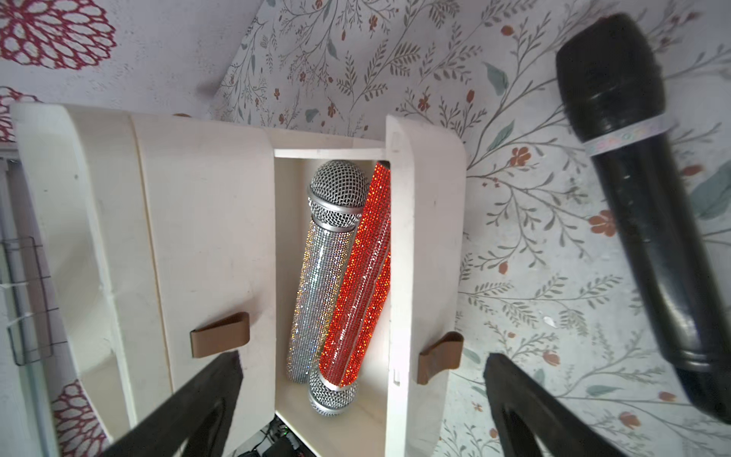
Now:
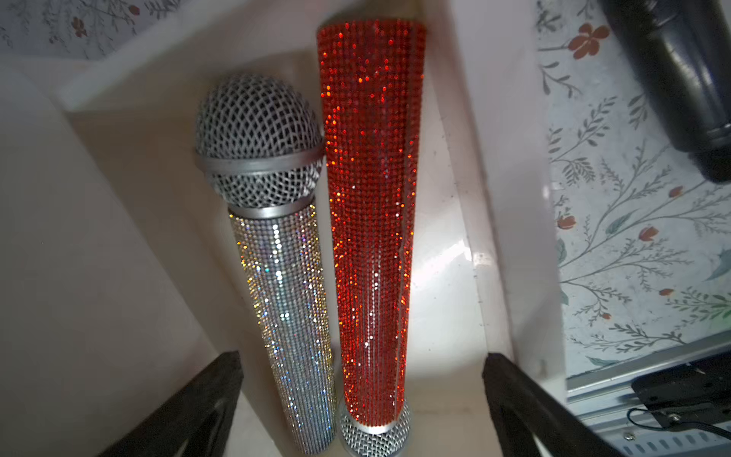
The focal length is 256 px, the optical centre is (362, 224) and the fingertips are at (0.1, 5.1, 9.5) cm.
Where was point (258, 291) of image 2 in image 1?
[307, 260]
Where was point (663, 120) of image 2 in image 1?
[652, 324]
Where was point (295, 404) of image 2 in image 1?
[296, 338]
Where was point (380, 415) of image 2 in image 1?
[336, 378]
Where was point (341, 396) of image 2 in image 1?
[318, 356]
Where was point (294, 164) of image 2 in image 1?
[345, 212]
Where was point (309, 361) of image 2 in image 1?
[314, 316]
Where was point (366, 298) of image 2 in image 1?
[354, 297]
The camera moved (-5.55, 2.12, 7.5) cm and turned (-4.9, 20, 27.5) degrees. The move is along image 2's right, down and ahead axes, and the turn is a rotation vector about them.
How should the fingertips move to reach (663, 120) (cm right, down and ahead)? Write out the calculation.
Same point in image 1: (652, 324)
Lens distortion: small
Corrected for the turn = (652, 324) rotated by (4.9, -20, -27.5) degrees = (506, 190)
Disparity in x = 506 − 663 = -157 px
Pixels from centre = 506 − 362 = 144 px
Depth = (focal length × move right − pixels from centre × move ahead) ÷ disparity = (256 × (-5.55) − 144 × 7.5) ÷ (-157) = (-1420.8 − 1080) ÷ (-157) = -2500.8 ÷ (-157) = 15.9 cm
Right of the camera ≈ 18.8 cm
Down from the camera ≈ -6.0 cm
From the fingertips = (right, down, depth) − fingertips = (18.8, -6.0, 15.9) − (0.1, 5.1, 9.5) = (18.7, -11.1, 6.4) cm
Between the fingers? no
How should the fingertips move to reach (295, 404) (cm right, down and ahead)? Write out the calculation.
Same point in image 1: (296, 338)
Lens distortion: small, but non-square pixels can throw off triangulation
Estimated depth ≈ 15.1 cm
Right of the camera ≈ -3.9 cm
Down from the camera ≈ 9.9 cm
From the fingertips = (right, down, depth) − fingertips = (-3.9, 9.9, 15.1) − (0.1, 5.1, 9.5) = (-4.0, 4.8, 5.6) cm
Between the fingers? no
